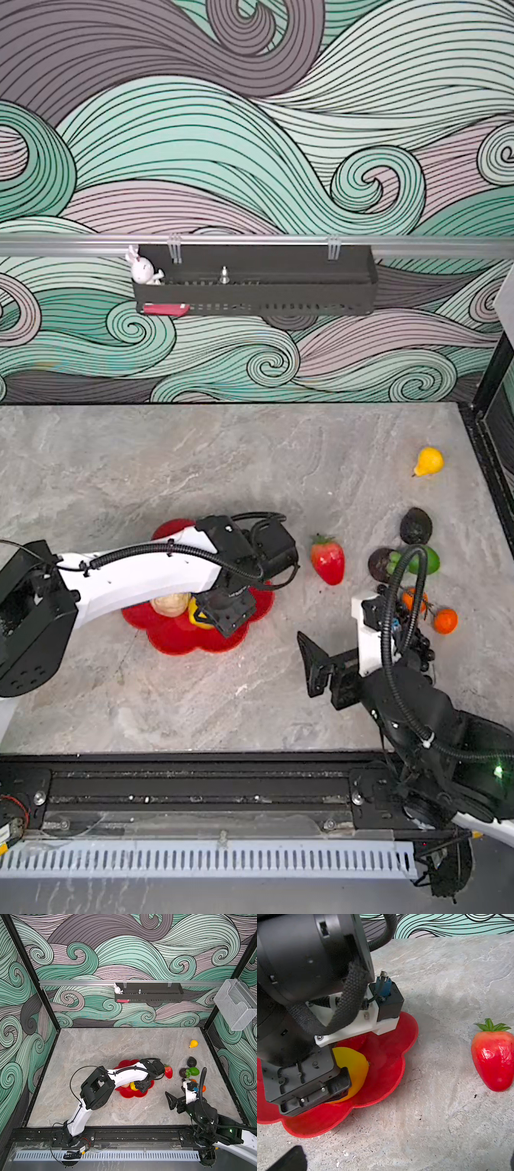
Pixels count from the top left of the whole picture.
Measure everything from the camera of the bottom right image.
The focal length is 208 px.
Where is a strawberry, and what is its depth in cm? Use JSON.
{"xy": [495, 1060], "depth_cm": 25.6}
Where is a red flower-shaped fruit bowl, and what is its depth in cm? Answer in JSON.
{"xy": [385, 1060], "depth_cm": 33.5}
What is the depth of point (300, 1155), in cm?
9.0
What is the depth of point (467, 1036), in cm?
34.0
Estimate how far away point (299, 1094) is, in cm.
19.4
